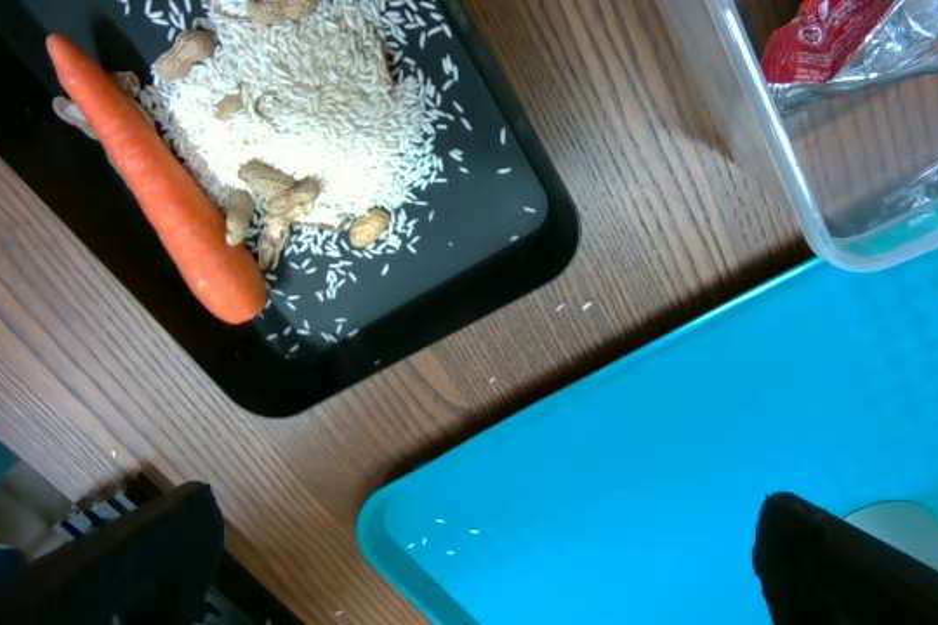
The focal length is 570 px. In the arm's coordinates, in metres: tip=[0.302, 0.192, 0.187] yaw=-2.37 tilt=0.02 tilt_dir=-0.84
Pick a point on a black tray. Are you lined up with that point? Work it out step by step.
Black tray: pixel (506, 207)
Going straight down, the gripper lands at: (488, 212)
Gap right in the image ≈ 0.008 m
Gap up in the image ≈ 0.003 m
Image right, in the arm's axes = (cos(yaw), sin(yaw)) = (cos(-2.37), sin(-2.37)) = (-0.717, -0.697)
Image up, in the arm's axes = (-sin(yaw), cos(yaw)) = (0.697, -0.717)
Move = gap right * image right + gap up * image up = 0.008 * (-0.717, -0.697) + 0.003 * (0.697, -0.717) = (-0.004, -0.008) m
New position = tip + move = (0.302, 0.192) + (-0.004, -0.008) = (0.298, 0.184) m
Distance to move = sqrt((-0.004)^2 + (-0.008)^2) = 0.009 m
Lined up (within 0.02 m)? 0.009 < 0.02, so yes
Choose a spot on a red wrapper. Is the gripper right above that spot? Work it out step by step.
Red wrapper: pixel (827, 35)
Going straight down, the gripper lands at: (488, 212)
Gap right in the image ≈ 0.118 m
Gap up in the image ≈ 0.077 m
Image right, in the arm's axes = (cos(yaw), sin(yaw)) = (cos(-2.37), sin(-2.37)) = (-0.717, -0.697)
Image up, in the arm's axes = (-sin(yaw), cos(yaw)) = (0.697, -0.717)
Move = gap right * image right + gap up * image up = 0.118 * (-0.717, -0.697) + 0.077 * (0.697, -0.717) = (-0.031, -0.137) m
New position = tip + move = (0.302, 0.192) + (-0.031, -0.137) = (0.271, 0.055) m
Distance to move = sqrt((-0.031)^2 + (-0.137)^2) = 0.140 m
Lined up (within 0.02 m)? 0.140 >= 0.02, so no
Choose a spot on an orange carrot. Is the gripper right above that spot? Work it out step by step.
Orange carrot: pixel (160, 183)
Going straight down, the gripper lands at: (488, 212)
Gap right in the image ≈ -0.142 m
Gap up in the image ≈ 0.017 m
Image right, in the arm's axes = (cos(yaw), sin(yaw)) = (cos(-2.37), sin(-2.37)) = (-0.717, -0.697)
Image up, in the arm's axes = (-sin(yaw), cos(yaw)) = (0.697, -0.717)
Move = gap right * image right + gap up * image up = -0.142 * (-0.717, -0.697) + 0.017 * (0.697, -0.717) = (0.114, 0.087) m
New position = tip + move = (0.302, 0.192) + (0.114, 0.087) = (0.416, 0.279) m
Distance to move = sqrt(0.114^2 + 0.087^2) = 0.143 m
Lined up (within 0.02 m)? 0.143 >= 0.02, so no
